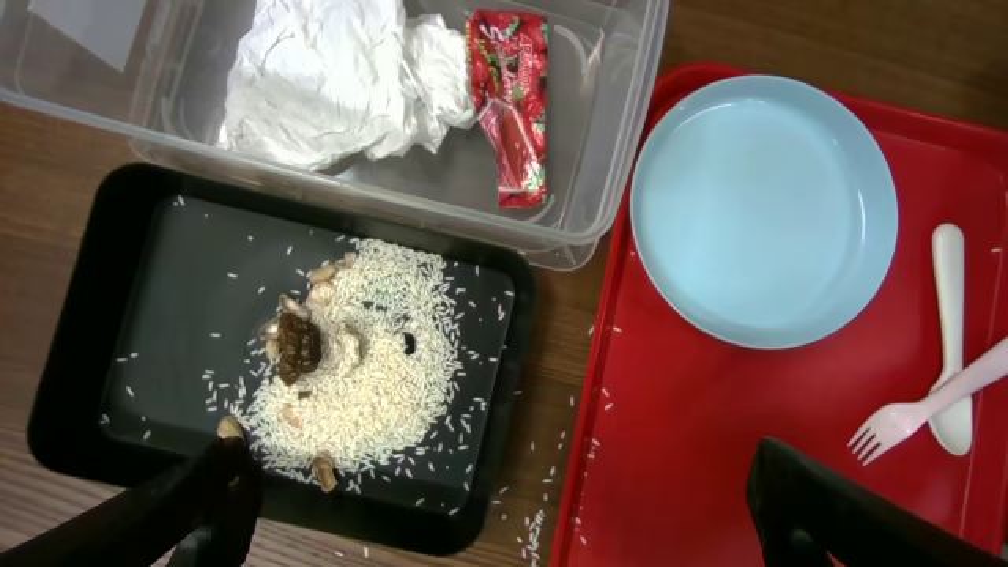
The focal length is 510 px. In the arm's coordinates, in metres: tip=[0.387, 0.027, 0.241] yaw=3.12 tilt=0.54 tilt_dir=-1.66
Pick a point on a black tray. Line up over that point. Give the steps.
Black tray: pixel (155, 296)
Going straight down, the gripper lands at: (487, 366)
Gap right in the picture: about -0.220 m
Gap up in the picture: about 0.043 m
Picture right, in the arm's axes = (cos(yaw), sin(yaw)) = (cos(3.12), sin(3.12)) = (-1.000, 0.022)
Picture up, in the arm's axes = (-sin(yaw), cos(yaw)) = (-0.022, -1.000)
Move = gap right * picture right + gap up * picture up = -0.220 * (-1.000, 0.022) + 0.043 * (-0.022, -1.000) = (0.219, -0.048) m
Goal = tip + move = (0.387, 0.027) + (0.219, -0.048) = (0.606, -0.021) m
Length of the move = sqrt(0.219^2 + (-0.048)^2) = 0.224 m
Lined up before the move (within 0.02 m)? 0.224 >= 0.02, so no
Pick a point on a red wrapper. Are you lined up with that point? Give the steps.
Red wrapper: pixel (506, 33)
Going straight down, the gripper lands at: (487, 366)
Gap right in the picture: about 0.009 m
Gap up in the picture: about 0.222 m
Picture right, in the arm's axes = (cos(yaw), sin(yaw)) = (cos(3.12), sin(3.12)) = (-1.000, 0.022)
Picture up, in the arm's axes = (-sin(yaw), cos(yaw)) = (-0.022, -1.000)
Move = gap right * picture right + gap up * picture up = 0.009 * (-1.000, 0.022) + 0.222 * (-0.022, -1.000) = (-0.014, -0.222) m
Goal = tip + move = (0.387, 0.027) + (-0.014, -0.222) = (0.373, -0.195) m
Length of the move = sqrt((-0.014)^2 + (-0.222)^2) = 0.222 m
Lined up (within 0.02 m)? 0.222 >= 0.02, so no
